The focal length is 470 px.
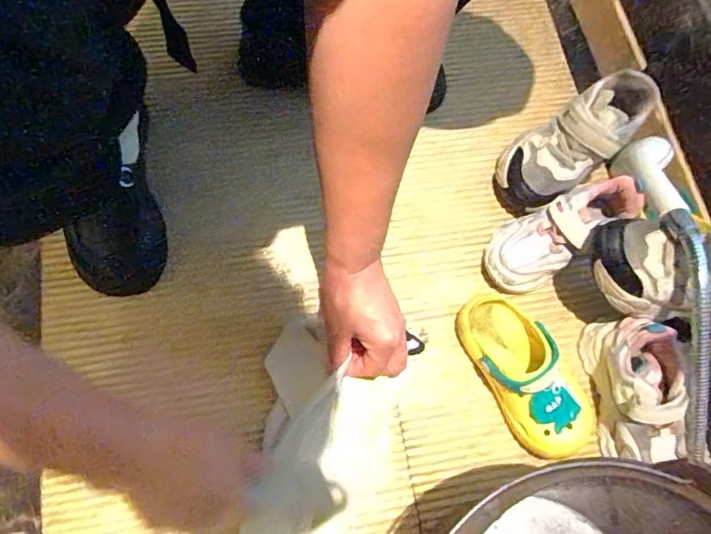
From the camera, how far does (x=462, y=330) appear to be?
512 millimetres

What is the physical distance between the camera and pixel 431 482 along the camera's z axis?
0.470 meters

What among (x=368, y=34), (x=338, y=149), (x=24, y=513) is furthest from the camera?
(x=24, y=513)

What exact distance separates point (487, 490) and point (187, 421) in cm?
31.0

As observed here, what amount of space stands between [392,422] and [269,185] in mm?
294

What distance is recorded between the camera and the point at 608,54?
0.773 meters

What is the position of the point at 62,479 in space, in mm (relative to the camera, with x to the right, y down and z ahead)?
(-277, 201, 423)

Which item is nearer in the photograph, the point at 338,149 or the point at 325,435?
the point at 338,149

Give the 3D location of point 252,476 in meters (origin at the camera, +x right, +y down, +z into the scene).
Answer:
(-0.101, 0.203, 0.442)

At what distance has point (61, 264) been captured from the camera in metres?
0.502

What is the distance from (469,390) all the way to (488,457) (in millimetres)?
70

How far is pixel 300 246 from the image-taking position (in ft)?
1.761

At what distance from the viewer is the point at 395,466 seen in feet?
1.541

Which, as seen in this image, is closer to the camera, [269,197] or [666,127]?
[269,197]

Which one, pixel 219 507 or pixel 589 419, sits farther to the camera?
pixel 589 419

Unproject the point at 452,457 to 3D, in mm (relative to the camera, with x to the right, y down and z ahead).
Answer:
(99, 196, 480)

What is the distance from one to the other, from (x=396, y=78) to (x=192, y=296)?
33.2 centimetres

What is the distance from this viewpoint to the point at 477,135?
613mm

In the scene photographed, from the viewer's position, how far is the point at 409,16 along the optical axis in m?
0.265

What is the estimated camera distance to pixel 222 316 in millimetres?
502

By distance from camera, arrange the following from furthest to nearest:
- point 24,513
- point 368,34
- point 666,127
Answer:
point 666,127
point 24,513
point 368,34

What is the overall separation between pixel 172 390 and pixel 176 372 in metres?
0.019

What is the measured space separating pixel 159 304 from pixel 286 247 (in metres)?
0.151
